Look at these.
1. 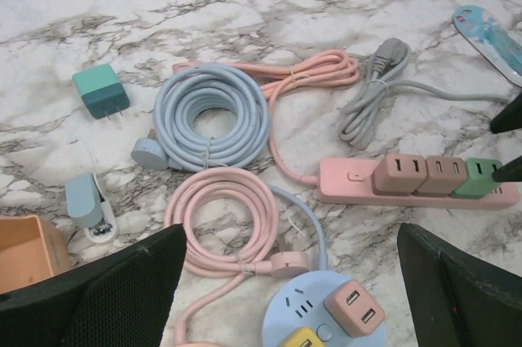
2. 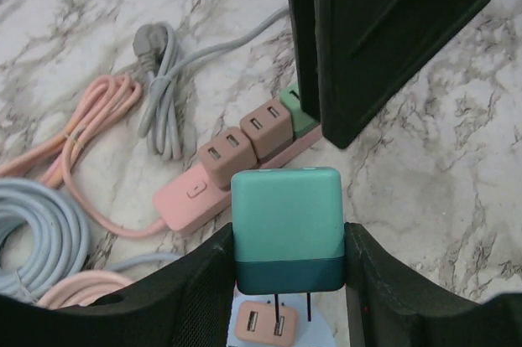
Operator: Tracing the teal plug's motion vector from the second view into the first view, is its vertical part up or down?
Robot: up
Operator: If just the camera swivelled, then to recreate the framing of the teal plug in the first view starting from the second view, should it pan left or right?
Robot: right
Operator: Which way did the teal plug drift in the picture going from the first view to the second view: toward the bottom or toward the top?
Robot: toward the bottom
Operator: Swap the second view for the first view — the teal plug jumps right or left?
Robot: left
